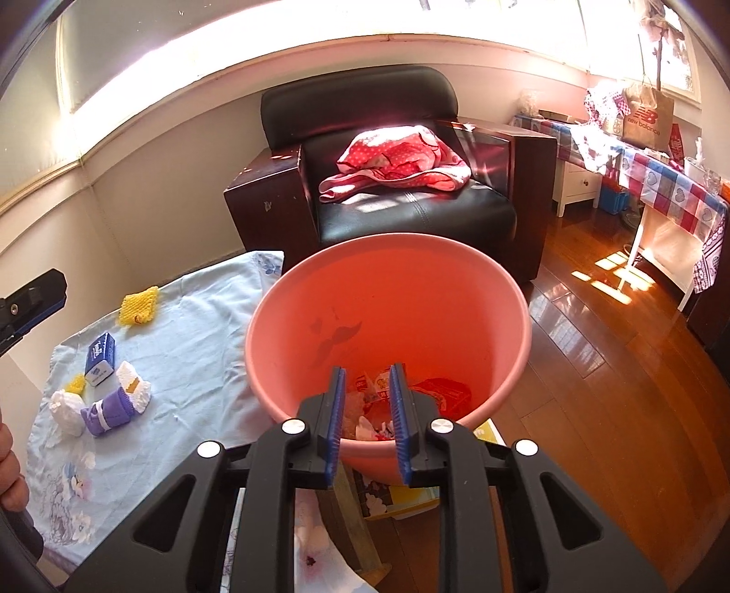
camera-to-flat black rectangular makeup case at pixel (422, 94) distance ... Can't see any flat black rectangular makeup case.
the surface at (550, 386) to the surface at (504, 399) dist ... 667 mm.
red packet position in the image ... (445, 392)
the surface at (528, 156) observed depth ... 596 mm.
